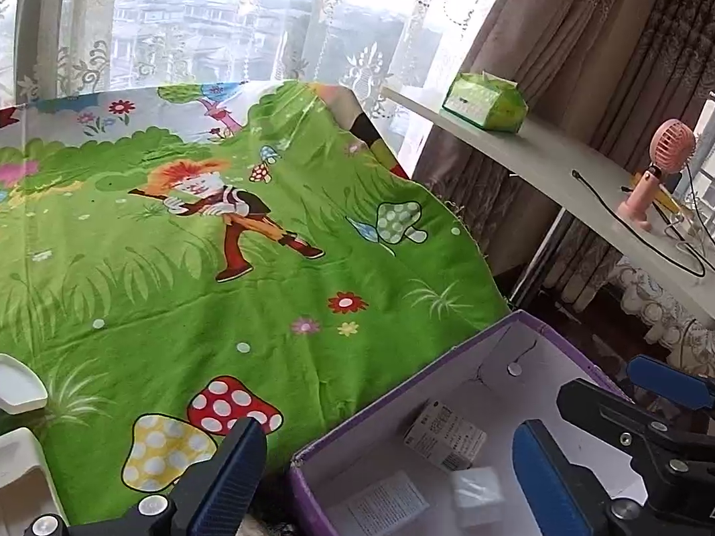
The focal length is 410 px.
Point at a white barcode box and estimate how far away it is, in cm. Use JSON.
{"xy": [441, 437], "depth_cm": 37.3}
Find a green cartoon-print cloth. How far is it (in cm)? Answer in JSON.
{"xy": [195, 258], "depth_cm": 34.8}
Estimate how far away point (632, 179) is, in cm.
88.3
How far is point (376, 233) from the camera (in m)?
0.463
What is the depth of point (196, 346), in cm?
28.4
